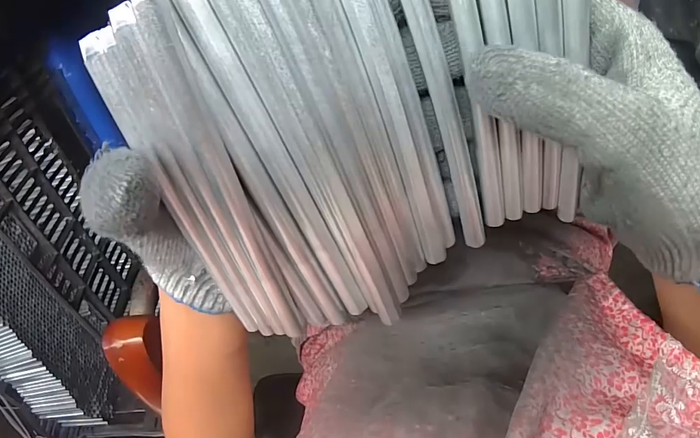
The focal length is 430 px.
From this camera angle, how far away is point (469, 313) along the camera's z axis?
24.2 centimetres

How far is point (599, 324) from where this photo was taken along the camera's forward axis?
177 mm

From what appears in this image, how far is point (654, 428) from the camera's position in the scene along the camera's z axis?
12.5 cm

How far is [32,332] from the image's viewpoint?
0.533 meters

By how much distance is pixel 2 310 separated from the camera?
48.1 centimetres

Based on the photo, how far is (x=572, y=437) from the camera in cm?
13.0

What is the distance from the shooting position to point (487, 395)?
0.170 meters

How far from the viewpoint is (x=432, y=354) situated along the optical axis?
23.2 cm

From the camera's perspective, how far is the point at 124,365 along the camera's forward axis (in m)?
0.313
